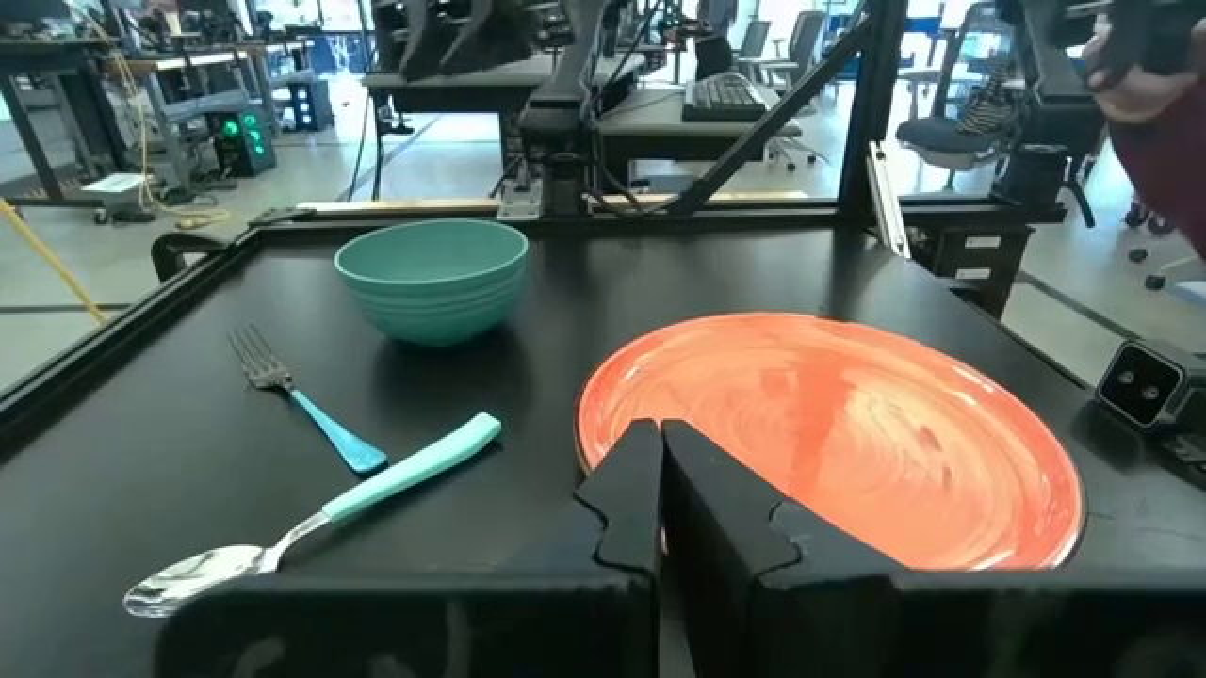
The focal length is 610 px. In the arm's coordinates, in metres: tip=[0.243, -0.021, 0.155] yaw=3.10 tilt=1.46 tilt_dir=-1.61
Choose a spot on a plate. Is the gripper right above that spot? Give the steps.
Plate: pixel (850, 434)
Going straight down, the gripper lands: below the image
Offset right in the image ≈ 0.134 m
Offset up in the image ≈ 0.216 m
Image right, in the arm's axes = (cos(yaw), sin(yaw)) = (cos(3.10), sin(3.10)) = (-0.999, 0.042)
Image up, in the arm's axes = (-sin(yaw), cos(yaw)) = (-0.042, -0.999)
Move = offset right × image right + offset up × image up = 0.134 × (-0.999, 0.042) + 0.216 × (-0.042, -0.999) = (-0.143, -0.210) m
Target = tip + move = (0.243, -0.021) + (-0.143, -0.210) = (0.100, -0.231) m
Length of the move = √((-0.143)² + (-0.210)²) = 0.254 m
Lined up (within 0.02 m)? 0.254 ≥ 0.02, so no
